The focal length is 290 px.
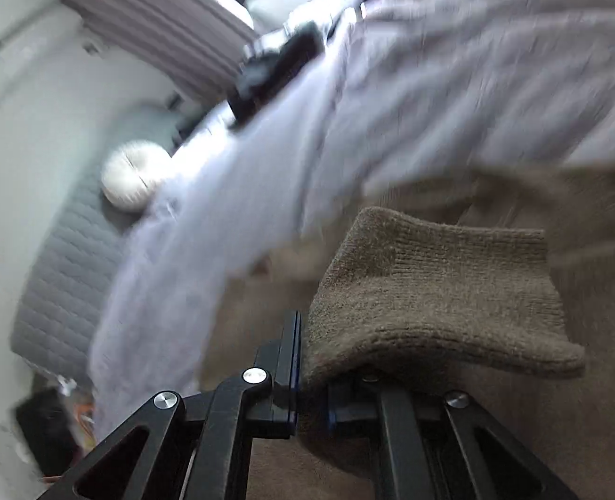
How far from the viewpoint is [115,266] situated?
1144 millimetres

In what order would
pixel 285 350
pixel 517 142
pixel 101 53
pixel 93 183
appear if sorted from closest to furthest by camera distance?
pixel 285 350 → pixel 517 142 → pixel 93 183 → pixel 101 53

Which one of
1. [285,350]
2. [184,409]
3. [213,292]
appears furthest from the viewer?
[213,292]

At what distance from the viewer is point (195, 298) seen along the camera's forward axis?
441 mm

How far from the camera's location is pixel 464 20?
256mm

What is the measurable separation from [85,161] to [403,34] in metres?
1.806

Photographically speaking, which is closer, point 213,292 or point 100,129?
point 213,292

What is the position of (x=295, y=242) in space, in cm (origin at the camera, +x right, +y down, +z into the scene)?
(-1.3, -0.8, 31.8)

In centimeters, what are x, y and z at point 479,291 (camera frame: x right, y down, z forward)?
(6.5, 1.6, 9.6)

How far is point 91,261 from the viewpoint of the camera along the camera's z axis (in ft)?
3.528

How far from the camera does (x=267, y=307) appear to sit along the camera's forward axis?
0.293 metres

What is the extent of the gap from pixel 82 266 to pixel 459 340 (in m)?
1.462

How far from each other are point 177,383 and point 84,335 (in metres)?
1.037

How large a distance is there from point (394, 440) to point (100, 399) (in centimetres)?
91.0

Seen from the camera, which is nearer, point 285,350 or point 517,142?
point 285,350

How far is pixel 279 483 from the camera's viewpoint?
0.177 metres

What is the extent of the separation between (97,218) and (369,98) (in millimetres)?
1365

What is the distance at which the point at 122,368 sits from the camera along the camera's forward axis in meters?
0.551

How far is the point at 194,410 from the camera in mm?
65

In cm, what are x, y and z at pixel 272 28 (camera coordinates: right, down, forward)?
(-22.3, -140.5, 143.2)

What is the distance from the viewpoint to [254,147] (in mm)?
559

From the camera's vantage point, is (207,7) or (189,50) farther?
(189,50)

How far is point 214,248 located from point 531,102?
1.585ft
